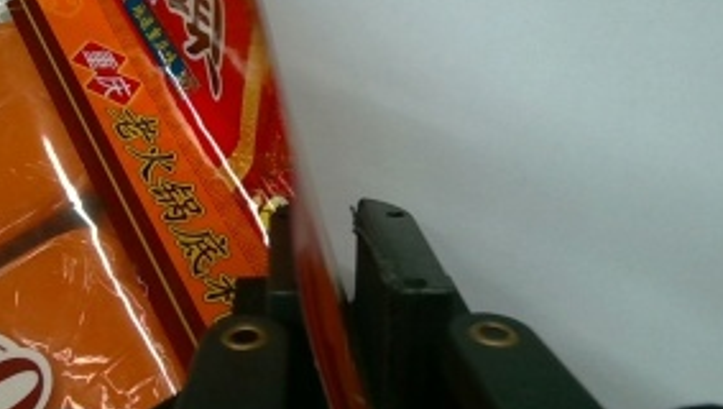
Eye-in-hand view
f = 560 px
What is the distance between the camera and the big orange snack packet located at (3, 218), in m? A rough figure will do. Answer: 0.10 metres
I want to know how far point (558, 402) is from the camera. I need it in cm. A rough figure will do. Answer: 6 centimetres
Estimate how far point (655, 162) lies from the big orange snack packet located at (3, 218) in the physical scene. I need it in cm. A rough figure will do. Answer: 14 centimetres
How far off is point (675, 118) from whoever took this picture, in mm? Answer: 133 millimetres
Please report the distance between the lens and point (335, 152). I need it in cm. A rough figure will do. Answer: 13 centimetres
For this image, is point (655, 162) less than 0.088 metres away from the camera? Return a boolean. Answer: false
